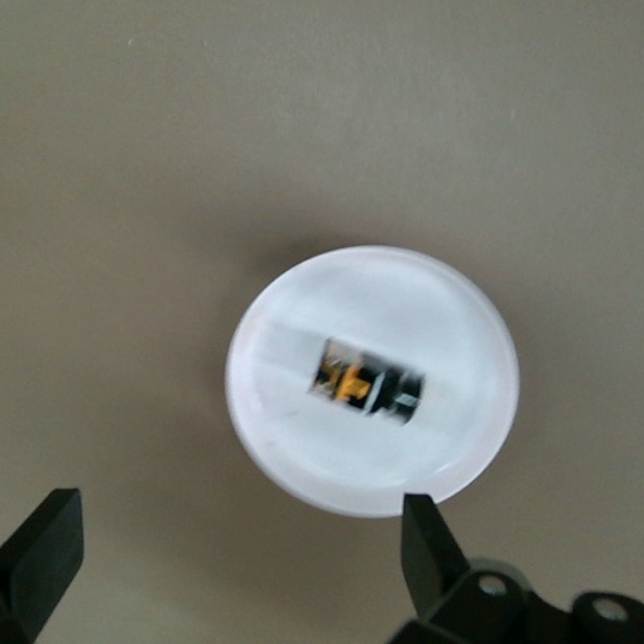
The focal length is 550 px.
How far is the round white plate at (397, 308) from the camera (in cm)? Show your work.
Physical size: about 18.6 cm
Edge pixels: (235, 423), (508, 337)
Size in pixels = sqrt((508 - 235)^2 + (423 - 337)^2) = 286 px
Depth = focal length * physical size / size in pixels = 550 * 18.6 / 286 = 35.8 cm
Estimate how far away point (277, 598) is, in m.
0.415
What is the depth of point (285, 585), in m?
0.411
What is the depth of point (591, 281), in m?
0.334
